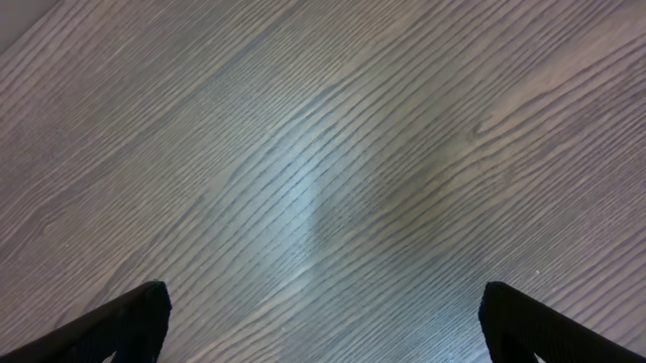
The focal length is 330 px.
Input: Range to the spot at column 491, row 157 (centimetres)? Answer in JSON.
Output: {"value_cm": 30.6}
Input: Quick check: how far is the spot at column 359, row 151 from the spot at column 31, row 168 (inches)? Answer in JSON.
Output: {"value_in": 13.5}
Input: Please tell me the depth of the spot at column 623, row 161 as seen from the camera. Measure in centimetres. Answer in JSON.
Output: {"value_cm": 29.8}
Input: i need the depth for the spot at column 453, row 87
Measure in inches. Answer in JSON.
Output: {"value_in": 12.2}
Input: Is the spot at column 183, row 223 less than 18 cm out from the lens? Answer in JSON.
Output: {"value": false}
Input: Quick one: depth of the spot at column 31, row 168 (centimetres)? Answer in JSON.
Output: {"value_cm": 34.2}
